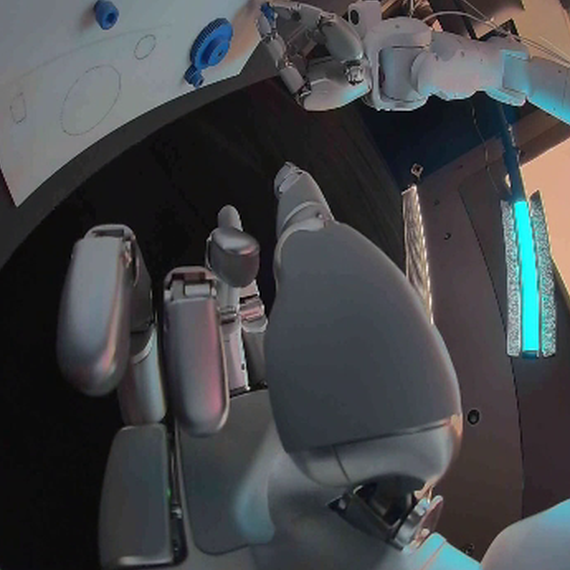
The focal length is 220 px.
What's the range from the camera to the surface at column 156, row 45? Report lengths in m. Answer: 0.141 m
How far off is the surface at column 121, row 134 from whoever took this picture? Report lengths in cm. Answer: 22.8 cm
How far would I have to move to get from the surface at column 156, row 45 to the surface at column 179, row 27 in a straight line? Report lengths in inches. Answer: 1.1 in
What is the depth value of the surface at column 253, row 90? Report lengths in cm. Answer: 52.6 cm
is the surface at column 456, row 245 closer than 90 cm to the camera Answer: nope
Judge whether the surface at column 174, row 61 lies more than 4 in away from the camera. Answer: yep
